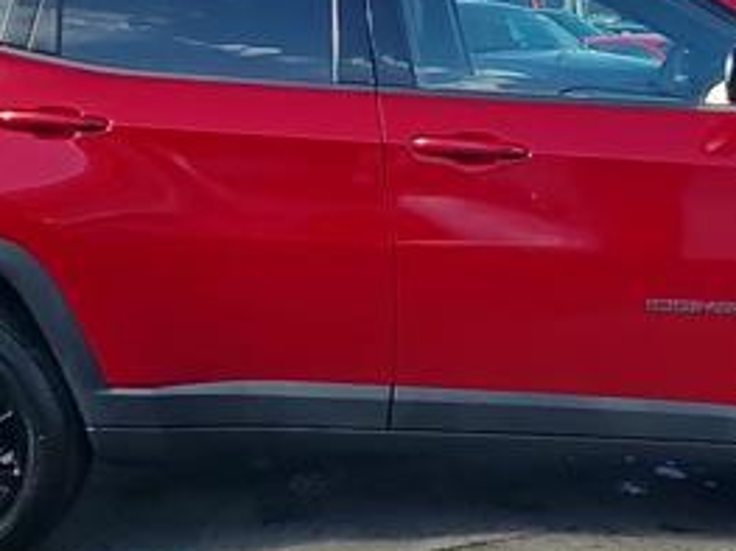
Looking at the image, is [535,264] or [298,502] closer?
[535,264]

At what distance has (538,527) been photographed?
414 cm

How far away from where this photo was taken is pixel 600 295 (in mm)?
3420

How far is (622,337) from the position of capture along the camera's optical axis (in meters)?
3.45

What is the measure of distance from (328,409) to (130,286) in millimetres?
630

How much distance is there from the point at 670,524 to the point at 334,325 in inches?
52.6

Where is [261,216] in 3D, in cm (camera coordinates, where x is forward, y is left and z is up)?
(352, 28, 16)

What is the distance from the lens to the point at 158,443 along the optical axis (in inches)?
148

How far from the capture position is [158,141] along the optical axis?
3.53 m

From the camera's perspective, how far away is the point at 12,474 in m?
3.87

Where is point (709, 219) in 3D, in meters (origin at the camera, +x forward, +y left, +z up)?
(3.34, -0.88, 0.14)

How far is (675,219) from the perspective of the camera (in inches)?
132

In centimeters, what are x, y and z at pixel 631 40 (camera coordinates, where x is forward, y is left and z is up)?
(356, -72, 65)

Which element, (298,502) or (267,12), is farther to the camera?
(298,502)

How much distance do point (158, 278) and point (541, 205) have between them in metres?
1.04

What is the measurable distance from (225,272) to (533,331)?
0.83 meters

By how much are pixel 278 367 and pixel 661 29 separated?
1.40 m

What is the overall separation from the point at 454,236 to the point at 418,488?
136 cm

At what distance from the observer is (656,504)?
169 inches

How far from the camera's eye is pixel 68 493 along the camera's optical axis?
3.87m
